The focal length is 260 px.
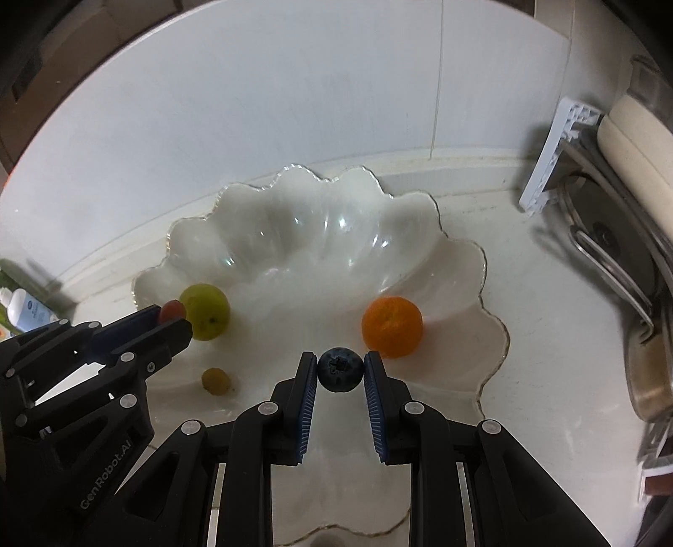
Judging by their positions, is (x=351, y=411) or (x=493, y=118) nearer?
(x=351, y=411)

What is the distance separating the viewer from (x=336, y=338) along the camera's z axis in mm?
206

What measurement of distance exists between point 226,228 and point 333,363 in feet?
0.588

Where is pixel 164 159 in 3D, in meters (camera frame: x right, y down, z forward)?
(-0.165, -0.122, 0.179)

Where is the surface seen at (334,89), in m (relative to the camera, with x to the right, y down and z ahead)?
(-0.005, -0.167, 0.170)

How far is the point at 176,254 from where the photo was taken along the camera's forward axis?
20.5cm

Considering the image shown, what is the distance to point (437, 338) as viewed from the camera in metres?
0.173

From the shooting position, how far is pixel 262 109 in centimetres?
17.2

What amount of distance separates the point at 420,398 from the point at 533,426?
0.119 m

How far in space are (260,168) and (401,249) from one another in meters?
0.155

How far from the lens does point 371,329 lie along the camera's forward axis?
17.8 centimetres

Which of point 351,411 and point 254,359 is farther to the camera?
point 254,359

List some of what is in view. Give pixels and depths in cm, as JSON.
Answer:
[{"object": "orange fruit", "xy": [392, 326], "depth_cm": 16.9}, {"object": "blueberry", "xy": [340, 369], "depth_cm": 11.1}]

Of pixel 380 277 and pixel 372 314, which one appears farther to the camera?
pixel 380 277

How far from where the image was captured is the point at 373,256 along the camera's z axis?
0.729 ft

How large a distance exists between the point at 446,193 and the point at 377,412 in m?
0.277

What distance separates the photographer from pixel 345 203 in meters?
0.220

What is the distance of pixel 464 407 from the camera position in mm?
128
